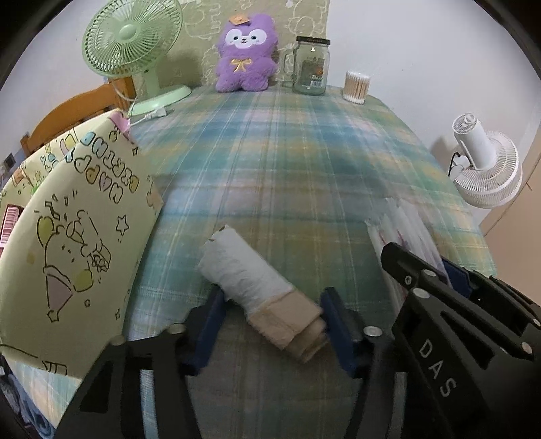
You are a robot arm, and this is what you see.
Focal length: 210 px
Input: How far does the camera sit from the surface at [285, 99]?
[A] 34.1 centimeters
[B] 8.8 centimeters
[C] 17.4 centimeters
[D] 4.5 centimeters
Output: [A]
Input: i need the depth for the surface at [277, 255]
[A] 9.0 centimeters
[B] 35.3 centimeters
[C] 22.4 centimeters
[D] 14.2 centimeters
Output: [D]
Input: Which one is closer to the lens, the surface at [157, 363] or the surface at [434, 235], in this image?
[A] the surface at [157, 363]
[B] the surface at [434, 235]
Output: [A]
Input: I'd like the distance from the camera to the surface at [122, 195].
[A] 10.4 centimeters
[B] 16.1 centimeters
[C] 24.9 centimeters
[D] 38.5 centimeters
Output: [A]
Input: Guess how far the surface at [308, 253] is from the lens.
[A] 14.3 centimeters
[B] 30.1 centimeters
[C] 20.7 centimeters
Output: [A]
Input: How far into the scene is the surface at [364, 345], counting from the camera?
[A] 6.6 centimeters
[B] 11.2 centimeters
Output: [A]
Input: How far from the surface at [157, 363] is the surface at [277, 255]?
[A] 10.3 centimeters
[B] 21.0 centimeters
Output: [A]
